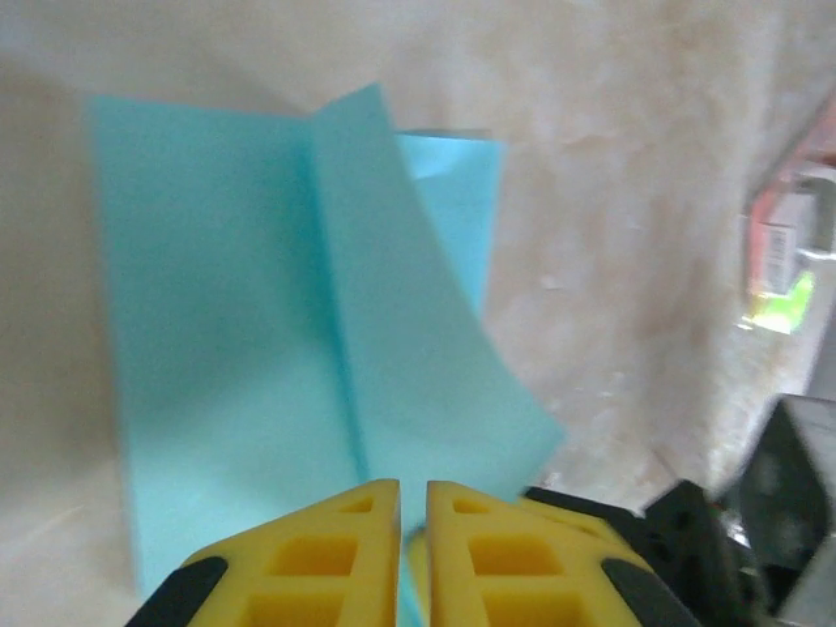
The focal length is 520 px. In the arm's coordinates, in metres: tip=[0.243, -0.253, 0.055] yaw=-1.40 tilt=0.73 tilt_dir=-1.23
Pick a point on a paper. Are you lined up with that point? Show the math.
Paper: pixel (306, 358)
Going straight down, the gripper lands at: (295, 415)
Gap right in the image ≈ 0.004 m
Gap up in the image ≈ 0.015 m
Image right, in the arm's axes = (cos(yaw), sin(yaw)) = (cos(-1.40), sin(-1.40)) = (0.170, -0.985)
Image up, in the arm's axes = (-sin(yaw), cos(yaw)) = (0.985, 0.170)
Move = gap right * image right + gap up * image up = 0.004 * (0.170, -0.985) + 0.015 * (0.985, 0.170) = (0.015, -0.001) m
Goal = tip + move = (0.243, -0.253) + (0.015, -0.001) = (0.258, -0.254) m
Length of the move = sqrt(0.015^2 + (-0.001)^2) = 0.015 m
Lined up (within 0.02 m)? 0.015 < 0.02, so yes
